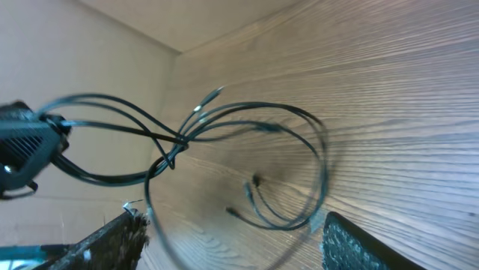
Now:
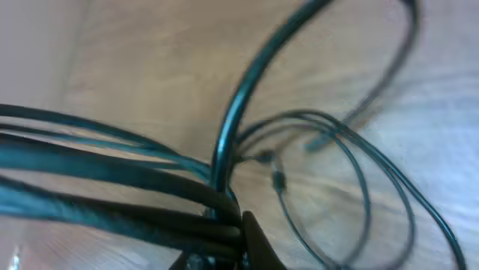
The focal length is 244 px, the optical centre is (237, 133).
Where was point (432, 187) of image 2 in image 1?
[336, 189]
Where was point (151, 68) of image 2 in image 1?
[208, 110]
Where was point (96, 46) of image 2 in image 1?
[178, 91]
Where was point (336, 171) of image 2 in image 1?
[296, 179]
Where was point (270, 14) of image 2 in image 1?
[272, 82]
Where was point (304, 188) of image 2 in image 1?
[280, 188]
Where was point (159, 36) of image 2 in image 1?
[214, 89]
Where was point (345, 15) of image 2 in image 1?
[308, 87]
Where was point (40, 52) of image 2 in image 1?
[145, 97]
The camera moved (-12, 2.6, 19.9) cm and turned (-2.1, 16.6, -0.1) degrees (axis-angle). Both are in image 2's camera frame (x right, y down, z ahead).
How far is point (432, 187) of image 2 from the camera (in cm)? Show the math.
Match in image 1: (336, 189)
Lens distortion: small
Corrected for the turn = (336, 189) rotated by (2.1, -16.6, 0.1) degrees = (260, 176)
Disparity in x = 260 − 432 = -172 px
Pixels from centre = 260 − 237 = 23 px
Depth = (focal length × move right − pixels from centre × move ahead) / disparity = (244 × (-12) − 23 × 19.9) / (-172) = (-2928 − 457.7) / (-172) = -3385.7 / (-172) = 19.7 cm
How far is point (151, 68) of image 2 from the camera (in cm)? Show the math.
Match in image 1: (208, 110)
Lens distortion: small
Corrected for the turn = (208, 110) rotated by (2.1, -16.6, 0.1) degrees = (131, 98)
Disparity in y = 98 − 68 = 30 px
Pixels from centre = 98 − 133 = -35 px
Depth = (focal length × move down − pixels from centre × move ahead) / disparity = (244 × 2.6 − (-35) × 19.9) / 30 = (634.4 − (-696.5)) / 30 = 1330.9 / 30 = 44.4 cm
